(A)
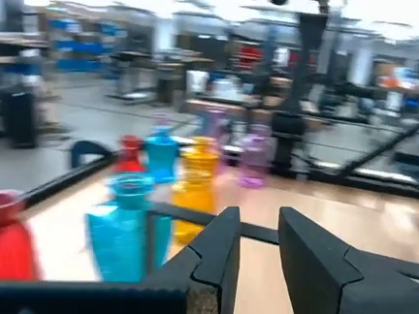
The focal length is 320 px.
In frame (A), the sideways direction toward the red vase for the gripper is left.
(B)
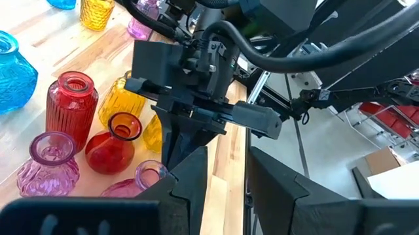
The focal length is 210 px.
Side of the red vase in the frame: left.
